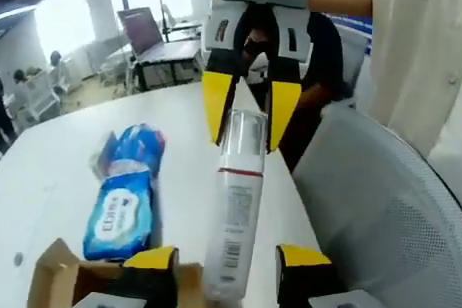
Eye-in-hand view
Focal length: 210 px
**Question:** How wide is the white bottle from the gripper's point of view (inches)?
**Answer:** 1.0 in

